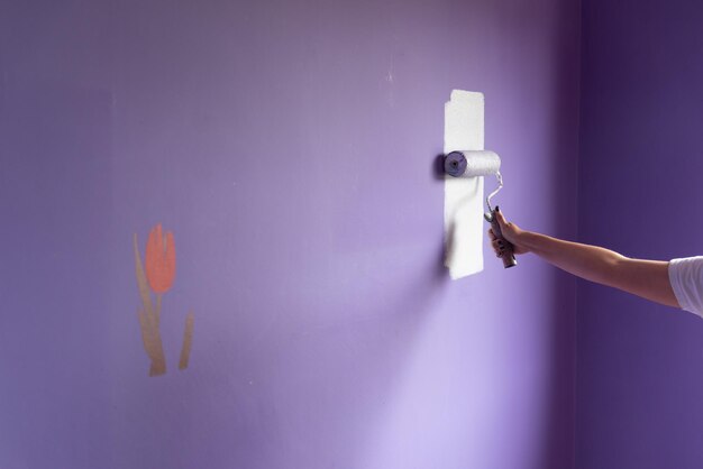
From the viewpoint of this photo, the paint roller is 2.35 m away.
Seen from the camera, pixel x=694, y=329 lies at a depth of 2.76 m.
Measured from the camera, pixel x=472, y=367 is 2.52 m away.
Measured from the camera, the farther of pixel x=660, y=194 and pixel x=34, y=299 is pixel x=660, y=194.
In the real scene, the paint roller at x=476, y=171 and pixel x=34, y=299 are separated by 1.13 m, point to point.
